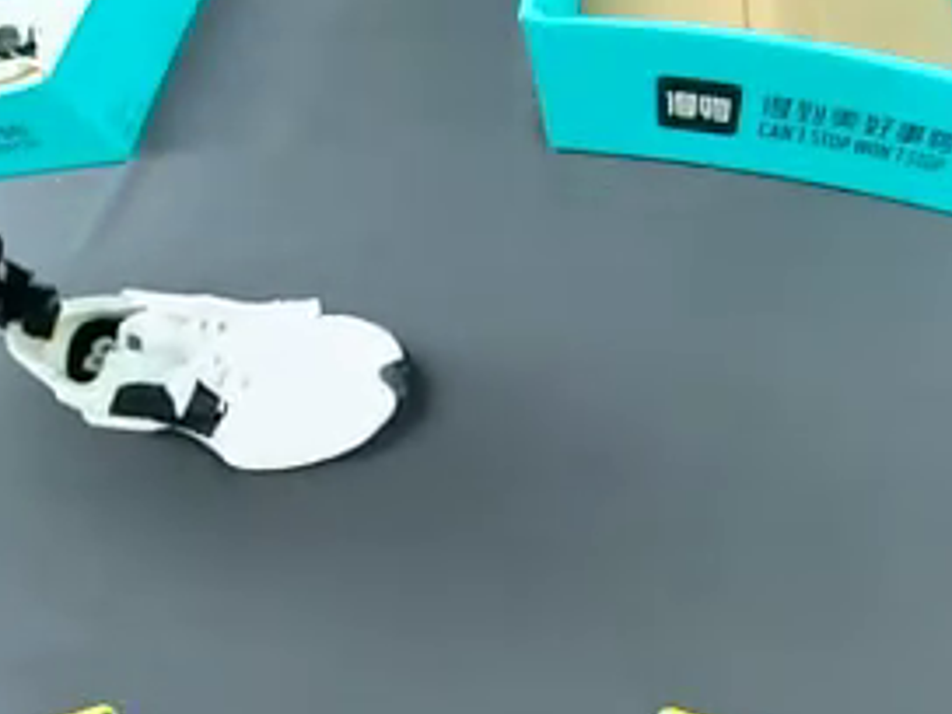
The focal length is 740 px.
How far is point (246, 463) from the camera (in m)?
0.504
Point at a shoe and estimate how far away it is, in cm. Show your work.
Position in the image: (278, 383)
Edge pixels: (202, 443), (211, 300)
Size in the image = sqrt((211 - 202)^2 + (443 - 300)^2) = 143 px
Physical size: about 9.8 cm
Distance from the camera = focal length * physical size / size in the image = 740 * 9.8 / 143 = 50.7 cm
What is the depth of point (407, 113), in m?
0.555
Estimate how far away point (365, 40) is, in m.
0.589
